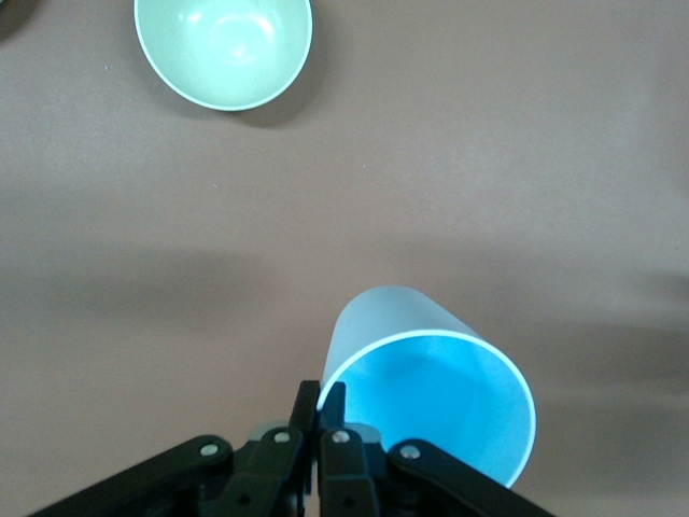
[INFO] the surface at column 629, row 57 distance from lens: 0.424 metres
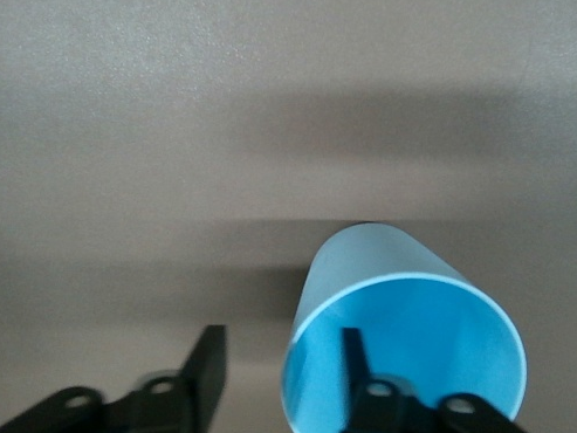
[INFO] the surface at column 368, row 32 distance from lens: 0.188 metres
